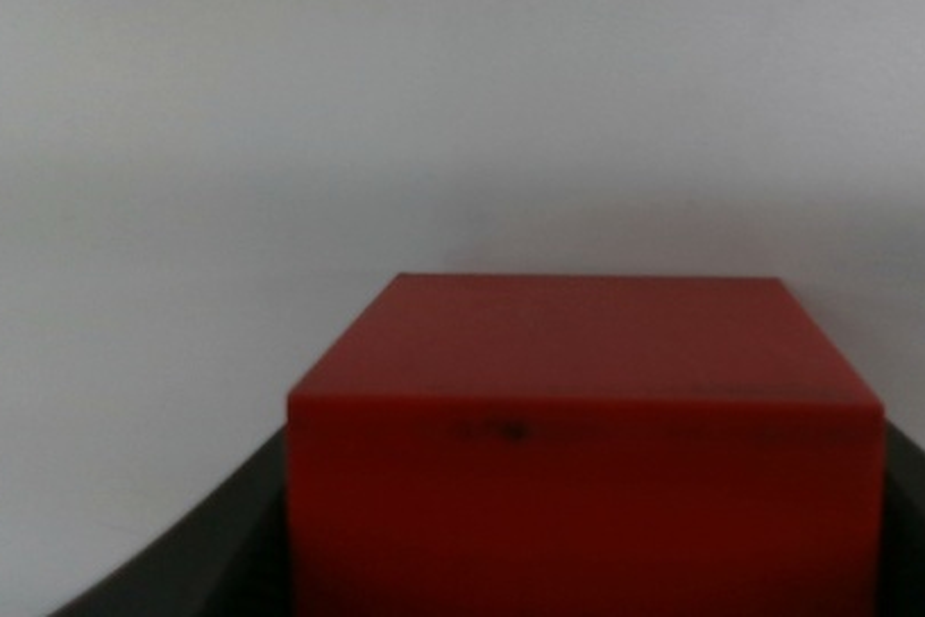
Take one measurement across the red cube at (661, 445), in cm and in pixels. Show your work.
Real size ≈ 5.5 cm
Endpoints: (286, 445), (883, 445)
Apparent size = 883 - 286 = 597 px
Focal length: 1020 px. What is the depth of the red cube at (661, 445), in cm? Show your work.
Depth = focal length * real size / apparent size = 1020 * 5.5 / 597 = 9.4 cm
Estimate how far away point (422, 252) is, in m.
0.142
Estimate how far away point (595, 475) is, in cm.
9.3
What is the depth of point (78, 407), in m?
0.155
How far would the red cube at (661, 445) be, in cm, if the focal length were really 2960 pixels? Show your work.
Depth = focal length * real size / apparent size = 2960 * 5.5 / 597 = 27.3 cm
